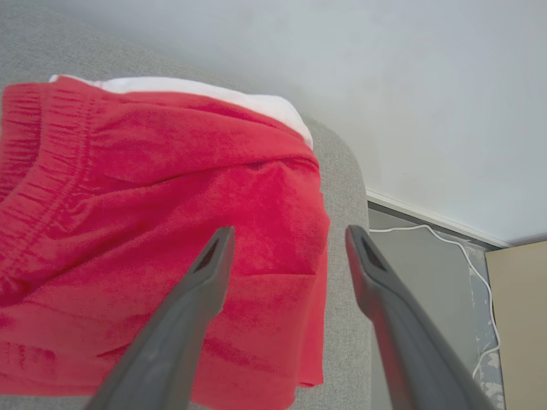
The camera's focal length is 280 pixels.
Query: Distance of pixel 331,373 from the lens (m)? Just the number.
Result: 0.172
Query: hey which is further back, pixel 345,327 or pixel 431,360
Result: pixel 345,327
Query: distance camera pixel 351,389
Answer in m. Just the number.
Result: 0.175
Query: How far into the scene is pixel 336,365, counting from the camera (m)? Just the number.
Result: 0.174
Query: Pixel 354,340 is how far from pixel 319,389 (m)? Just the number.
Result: 0.041
